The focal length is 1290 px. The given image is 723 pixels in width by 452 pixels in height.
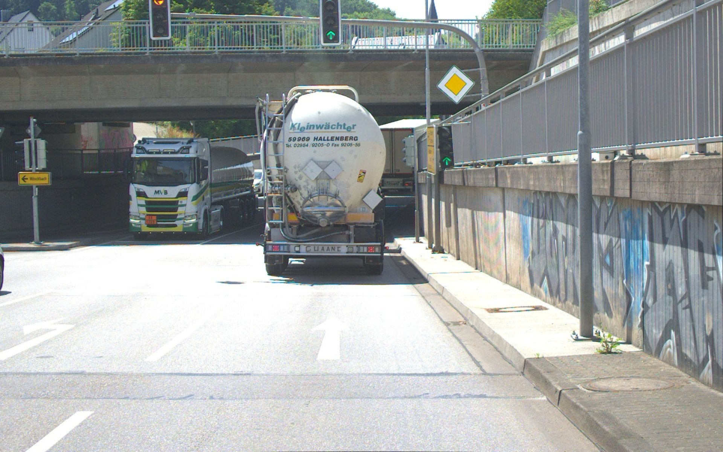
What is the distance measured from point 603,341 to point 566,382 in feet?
7.35

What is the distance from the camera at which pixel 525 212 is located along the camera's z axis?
66.1 feet

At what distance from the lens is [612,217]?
1329cm

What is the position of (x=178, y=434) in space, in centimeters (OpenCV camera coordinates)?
(-123, 144, 879)

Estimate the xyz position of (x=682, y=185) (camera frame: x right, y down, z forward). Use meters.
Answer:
(2.50, -0.28, 9.97)

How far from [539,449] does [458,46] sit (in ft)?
141

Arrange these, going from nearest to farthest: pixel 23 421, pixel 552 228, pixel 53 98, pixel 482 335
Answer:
1. pixel 23 421
2. pixel 482 335
3. pixel 552 228
4. pixel 53 98

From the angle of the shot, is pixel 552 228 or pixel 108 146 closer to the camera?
pixel 552 228

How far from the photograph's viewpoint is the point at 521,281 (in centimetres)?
2103

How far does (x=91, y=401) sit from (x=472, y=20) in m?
38.1

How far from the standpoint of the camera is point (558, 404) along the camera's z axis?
9.95m

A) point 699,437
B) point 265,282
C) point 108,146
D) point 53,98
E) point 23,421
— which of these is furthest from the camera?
point 108,146

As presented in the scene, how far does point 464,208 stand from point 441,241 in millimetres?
6032

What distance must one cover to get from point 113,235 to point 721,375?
39126 millimetres

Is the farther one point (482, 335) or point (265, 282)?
point (265, 282)

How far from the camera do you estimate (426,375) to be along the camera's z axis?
1166cm

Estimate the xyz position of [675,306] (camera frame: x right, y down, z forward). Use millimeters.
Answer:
(2630, 701, 10734)

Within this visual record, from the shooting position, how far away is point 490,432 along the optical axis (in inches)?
347

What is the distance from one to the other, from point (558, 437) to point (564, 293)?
823 cm

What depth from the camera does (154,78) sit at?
47503 millimetres

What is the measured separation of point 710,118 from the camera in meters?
9.73

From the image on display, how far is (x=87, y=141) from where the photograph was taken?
66.4m

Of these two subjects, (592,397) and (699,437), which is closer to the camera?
(699,437)
